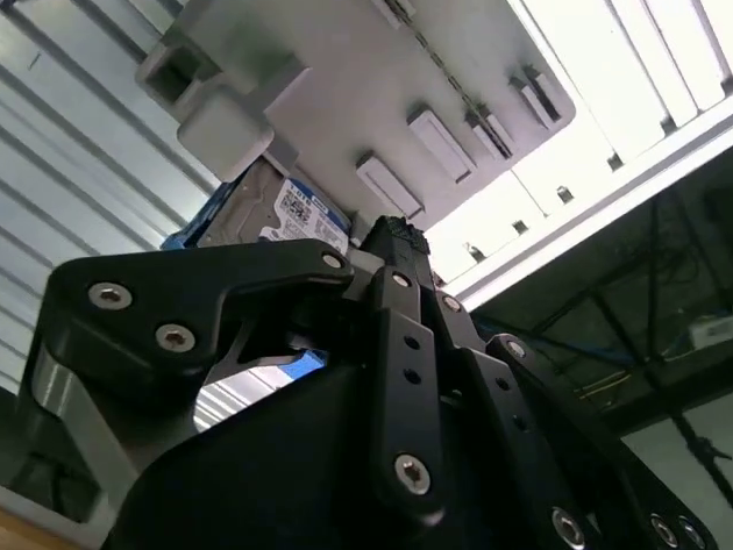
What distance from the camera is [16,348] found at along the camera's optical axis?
0.442 metres

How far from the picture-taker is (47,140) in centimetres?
33.1

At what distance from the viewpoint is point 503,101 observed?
11.90 inches

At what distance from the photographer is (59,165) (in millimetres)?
341

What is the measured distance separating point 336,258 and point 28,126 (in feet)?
1.083

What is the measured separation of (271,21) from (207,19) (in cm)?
4.0

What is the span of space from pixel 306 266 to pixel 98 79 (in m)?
0.293

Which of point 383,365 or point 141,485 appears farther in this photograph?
point 383,365

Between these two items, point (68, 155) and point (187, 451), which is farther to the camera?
point (68, 155)

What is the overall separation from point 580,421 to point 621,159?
0.291m

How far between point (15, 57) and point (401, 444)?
0.373m

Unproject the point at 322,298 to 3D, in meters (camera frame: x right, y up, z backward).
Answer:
(-0.010, -0.005, -0.108)

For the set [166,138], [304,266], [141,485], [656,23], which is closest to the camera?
[141,485]

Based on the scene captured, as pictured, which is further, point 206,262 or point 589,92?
point 589,92

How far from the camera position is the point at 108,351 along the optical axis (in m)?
0.066

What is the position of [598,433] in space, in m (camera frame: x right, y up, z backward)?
(0.051, -0.034, -0.100)

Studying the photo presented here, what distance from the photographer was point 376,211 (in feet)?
1.133

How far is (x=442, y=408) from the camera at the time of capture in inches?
3.54

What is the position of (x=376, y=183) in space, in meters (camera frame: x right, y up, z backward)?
(0.007, 0.065, -0.327)

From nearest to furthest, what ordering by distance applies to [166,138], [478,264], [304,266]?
[304,266] < [166,138] < [478,264]

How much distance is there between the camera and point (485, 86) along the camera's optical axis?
0.977 ft

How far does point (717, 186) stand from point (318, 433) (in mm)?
1469

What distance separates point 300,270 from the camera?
103mm
